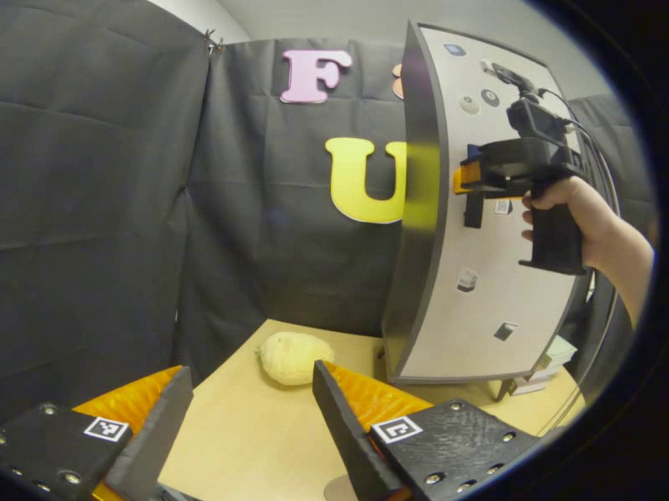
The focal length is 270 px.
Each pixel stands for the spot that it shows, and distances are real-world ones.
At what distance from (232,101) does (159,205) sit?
578mm

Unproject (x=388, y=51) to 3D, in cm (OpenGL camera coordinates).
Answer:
(34.1, 97.9, -88.8)

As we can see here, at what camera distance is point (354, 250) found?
90.8cm

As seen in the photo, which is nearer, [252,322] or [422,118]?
[422,118]

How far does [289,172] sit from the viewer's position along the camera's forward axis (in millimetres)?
905

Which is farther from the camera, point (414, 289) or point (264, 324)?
point (264, 324)

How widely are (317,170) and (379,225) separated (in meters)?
0.304

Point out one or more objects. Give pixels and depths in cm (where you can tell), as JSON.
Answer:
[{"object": "tall grey cabinet", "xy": [473, 265], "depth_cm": 43.3}, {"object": "round brown coaster", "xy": [338, 490]}, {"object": "wooden table", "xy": [237, 441]}]

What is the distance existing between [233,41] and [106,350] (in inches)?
67.87

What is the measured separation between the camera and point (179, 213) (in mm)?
841

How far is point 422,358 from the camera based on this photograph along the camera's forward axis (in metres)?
0.489

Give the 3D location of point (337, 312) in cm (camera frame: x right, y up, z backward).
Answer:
(2.1, -25.1, -95.3)

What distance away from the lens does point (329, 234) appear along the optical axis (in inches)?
35.37

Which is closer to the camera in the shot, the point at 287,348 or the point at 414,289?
the point at 414,289

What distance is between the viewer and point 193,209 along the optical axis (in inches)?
34.89

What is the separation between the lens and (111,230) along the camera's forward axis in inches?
22.84

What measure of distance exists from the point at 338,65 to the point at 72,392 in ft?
5.661

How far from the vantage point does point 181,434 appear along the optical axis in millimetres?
357
